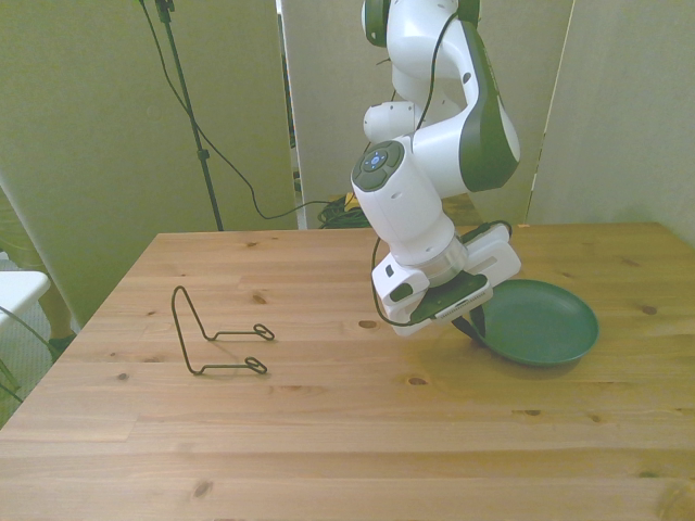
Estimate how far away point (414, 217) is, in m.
0.475
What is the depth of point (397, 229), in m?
0.484
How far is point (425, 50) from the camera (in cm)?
59.3
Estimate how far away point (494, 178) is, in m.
0.493
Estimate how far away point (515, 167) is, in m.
0.499
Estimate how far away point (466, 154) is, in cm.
48.6
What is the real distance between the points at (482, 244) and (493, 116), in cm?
16.0
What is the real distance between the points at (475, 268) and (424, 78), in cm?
30.7
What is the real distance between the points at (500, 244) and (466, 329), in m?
0.154
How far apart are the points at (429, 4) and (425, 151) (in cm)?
24.5
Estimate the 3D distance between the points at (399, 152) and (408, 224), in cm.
8.0
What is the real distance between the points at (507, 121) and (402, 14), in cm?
25.3
